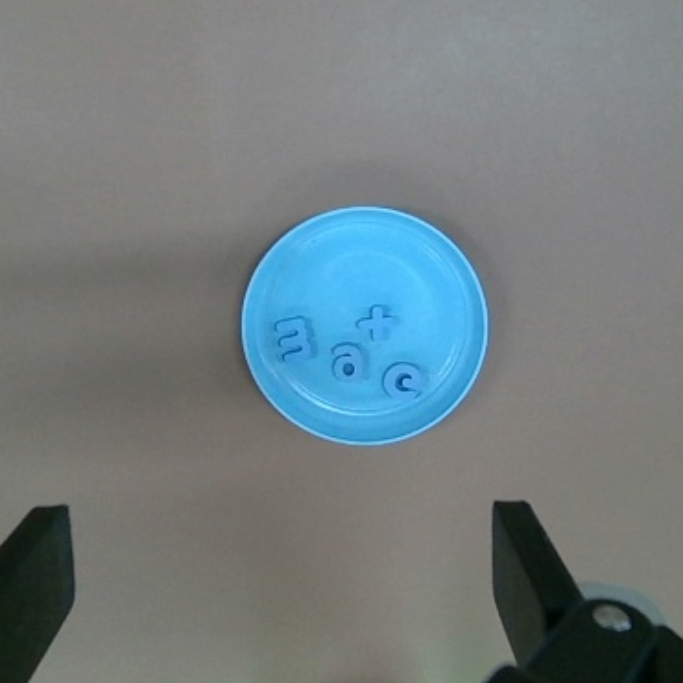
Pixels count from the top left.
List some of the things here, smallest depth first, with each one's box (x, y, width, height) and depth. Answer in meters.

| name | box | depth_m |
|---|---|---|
| blue toy letter | [356, 305, 43, 37] | 0.591 |
| blue plate | [242, 207, 247, 238] | 0.592 |
| blue toy letter | [273, 318, 43, 44] | 0.593 |
| blue toy letter | [382, 364, 44, 37] | 0.596 |
| blue toy letter | [332, 343, 33, 39] | 0.597 |

